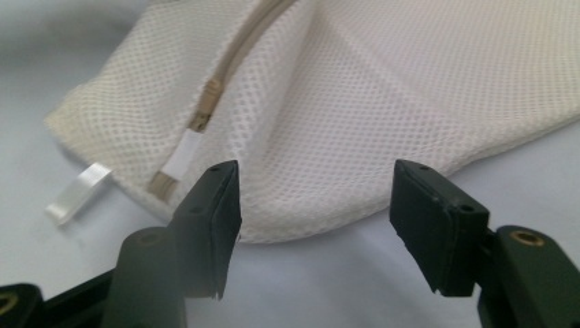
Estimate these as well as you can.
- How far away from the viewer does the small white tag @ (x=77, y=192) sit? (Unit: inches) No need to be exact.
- 6 inches
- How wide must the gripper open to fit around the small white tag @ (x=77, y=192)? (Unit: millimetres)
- 14 millimetres
